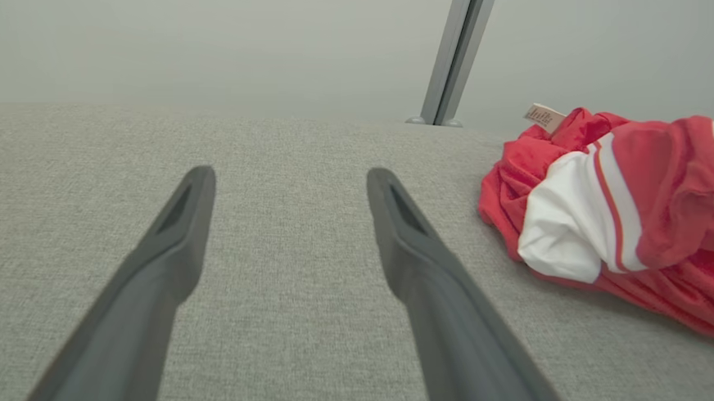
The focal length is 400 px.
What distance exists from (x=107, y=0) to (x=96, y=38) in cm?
7.3

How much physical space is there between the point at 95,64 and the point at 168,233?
73.9 centimetres

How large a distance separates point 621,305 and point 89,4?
766 millimetres

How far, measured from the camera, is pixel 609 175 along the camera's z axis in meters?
0.241

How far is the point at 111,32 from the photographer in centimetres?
59.8

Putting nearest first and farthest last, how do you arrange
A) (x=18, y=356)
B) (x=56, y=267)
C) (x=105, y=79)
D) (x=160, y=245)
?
1. (x=160, y=245)
2. (x=18, y=356)
3. (x=56, y=267)
4. (x=105, y=79)

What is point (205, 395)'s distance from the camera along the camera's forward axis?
0.174m

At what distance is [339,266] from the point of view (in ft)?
0.797

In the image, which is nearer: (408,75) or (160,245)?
(160,245)

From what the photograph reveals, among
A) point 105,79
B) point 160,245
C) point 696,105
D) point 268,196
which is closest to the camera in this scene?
point 160,245

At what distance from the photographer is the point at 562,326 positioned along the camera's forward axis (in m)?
0.239

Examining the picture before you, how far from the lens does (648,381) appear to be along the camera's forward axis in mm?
221

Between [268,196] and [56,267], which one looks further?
[268,196]

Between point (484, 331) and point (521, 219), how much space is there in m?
0.217

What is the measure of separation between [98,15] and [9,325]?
0.604 metres

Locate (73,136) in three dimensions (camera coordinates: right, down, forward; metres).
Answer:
(-0.251, -0.055, 0.319)

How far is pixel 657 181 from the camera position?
215mm

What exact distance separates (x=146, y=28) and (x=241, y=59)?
0.548 feet

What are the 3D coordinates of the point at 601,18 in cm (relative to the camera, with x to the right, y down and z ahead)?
(40.6, -30.4, 67.9)

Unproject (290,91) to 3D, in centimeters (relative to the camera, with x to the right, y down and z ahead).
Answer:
(-12.0, -19.8, 69.9)

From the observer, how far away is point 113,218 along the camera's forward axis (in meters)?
0.242

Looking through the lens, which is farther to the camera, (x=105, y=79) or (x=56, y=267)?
(x=105, y=79)

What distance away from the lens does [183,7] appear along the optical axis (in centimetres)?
58.9
